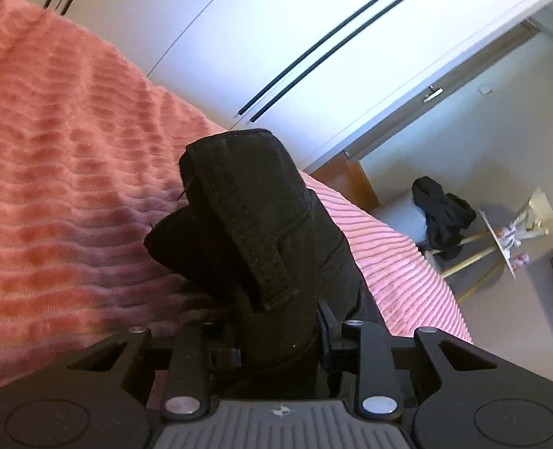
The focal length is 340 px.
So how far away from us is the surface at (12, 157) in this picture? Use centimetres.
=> 15.5 centimetres
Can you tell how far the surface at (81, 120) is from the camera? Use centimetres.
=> 21.5 centimetres
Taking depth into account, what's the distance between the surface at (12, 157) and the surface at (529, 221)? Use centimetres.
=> 207.6 centimetres
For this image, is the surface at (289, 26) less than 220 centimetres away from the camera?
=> Yes
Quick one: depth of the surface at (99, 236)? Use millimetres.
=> 186 millimetres
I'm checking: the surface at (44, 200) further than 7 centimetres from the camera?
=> Yes
